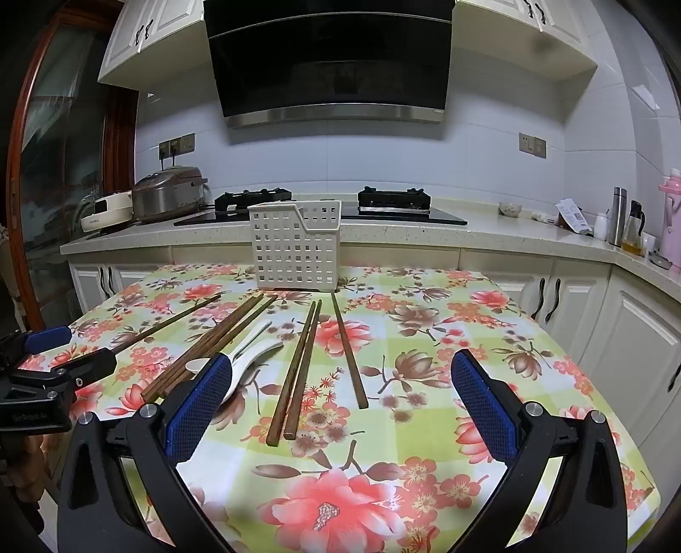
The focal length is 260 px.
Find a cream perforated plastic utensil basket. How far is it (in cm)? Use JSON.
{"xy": [294, 237], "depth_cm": 41.0}
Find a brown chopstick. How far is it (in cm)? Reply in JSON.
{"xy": [360, 394], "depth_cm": 22.4}
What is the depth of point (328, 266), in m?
0.424
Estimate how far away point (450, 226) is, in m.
0.542
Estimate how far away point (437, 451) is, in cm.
15.9
